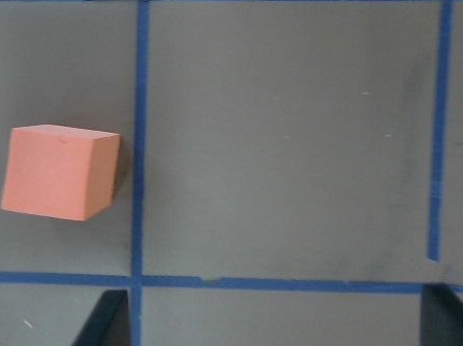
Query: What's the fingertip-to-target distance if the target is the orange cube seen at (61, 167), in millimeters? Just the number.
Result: 226
